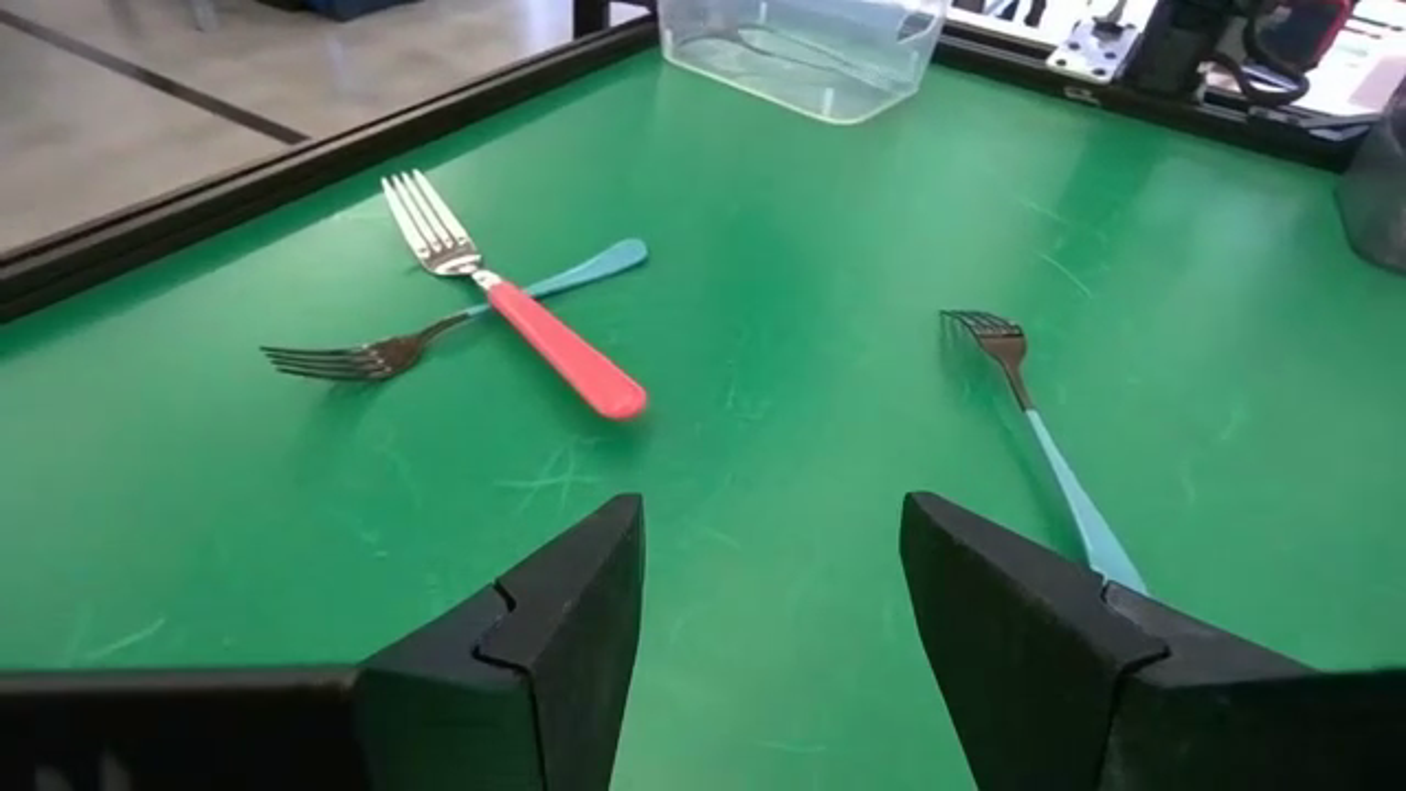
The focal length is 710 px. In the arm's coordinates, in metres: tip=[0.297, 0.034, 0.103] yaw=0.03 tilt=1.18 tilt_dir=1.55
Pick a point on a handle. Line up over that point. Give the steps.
Handle: pixel (594, 374)
Spot straight below the gripper: (701, 789)
Gap right in the image ≈ -0.045 m
Gap up in the image ≈ 0.137 m
Image right, in the arm's axes = (cos(yaw), sin(yaw)) = (cos(0.03), sin(0.03)) = (1.000, 0.030)
Image up, in the arm's axes = (-sin(yaw), cos(yaw)) = (-0.030, 1.000)
Move = gap right * image right + gap up * image up = -0.045 * (1.000, 0.030) + 0.137 * (-0.030, 1.000) = (-0.049, 0.136) m
Target = tip + move = (0.297, 0.034) + (-0.049, 0.136) = (0.248, 0.170) m
Length of the move = sqrt((-0.049)^2 + 0.136^2) = 0.145 m
Lined up already (within 0.02 m)? 0.145 >= 0.02, so no
